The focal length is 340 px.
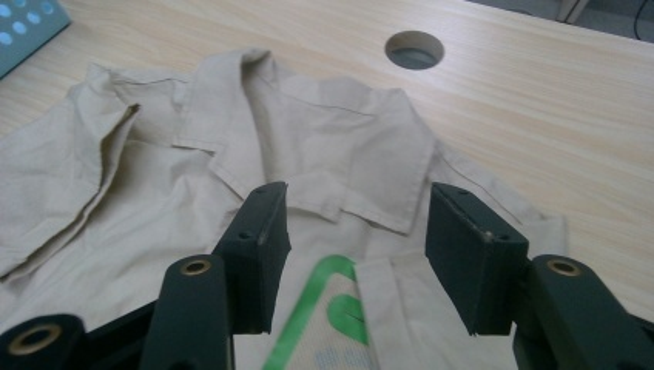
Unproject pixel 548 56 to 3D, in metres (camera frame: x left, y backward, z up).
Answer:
(-0.184, -0.275, 0.107)

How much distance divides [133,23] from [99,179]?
0.18 m

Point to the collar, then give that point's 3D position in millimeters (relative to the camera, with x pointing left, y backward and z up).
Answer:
(324, 154), at (1, -235, 21)

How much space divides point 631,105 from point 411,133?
0.18 metres

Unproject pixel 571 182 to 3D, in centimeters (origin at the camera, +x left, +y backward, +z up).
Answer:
(-16.0, -21.7, 0.2)

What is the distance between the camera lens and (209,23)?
31.4 cm

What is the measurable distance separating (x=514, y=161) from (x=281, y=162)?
0.522 ft

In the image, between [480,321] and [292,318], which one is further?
[292,318]

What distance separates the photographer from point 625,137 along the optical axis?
0.762ft

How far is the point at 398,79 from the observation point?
0.27 meters

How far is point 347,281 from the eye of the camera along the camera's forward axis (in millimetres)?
192

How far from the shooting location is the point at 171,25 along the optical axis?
1.036 feet

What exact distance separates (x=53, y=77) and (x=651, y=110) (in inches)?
18.75

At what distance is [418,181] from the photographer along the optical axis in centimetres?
20.2

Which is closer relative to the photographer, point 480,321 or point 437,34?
point 480,321

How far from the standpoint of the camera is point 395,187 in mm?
209

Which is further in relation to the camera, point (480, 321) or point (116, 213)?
point (116, 213)

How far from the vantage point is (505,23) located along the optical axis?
29.7cm
